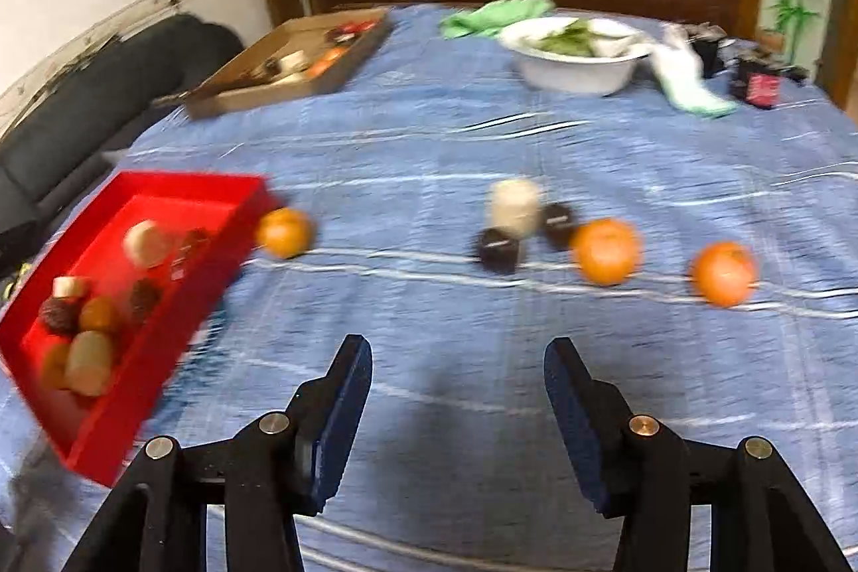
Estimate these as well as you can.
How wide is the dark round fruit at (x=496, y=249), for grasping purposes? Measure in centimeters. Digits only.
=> 2.4
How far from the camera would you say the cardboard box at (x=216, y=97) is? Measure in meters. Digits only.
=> 0.399
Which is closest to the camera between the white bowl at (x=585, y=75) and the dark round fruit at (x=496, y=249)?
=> dark round fruit
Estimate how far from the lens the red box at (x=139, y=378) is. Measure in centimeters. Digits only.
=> 16.4
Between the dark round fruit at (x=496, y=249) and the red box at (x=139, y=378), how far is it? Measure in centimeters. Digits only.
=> 21.4
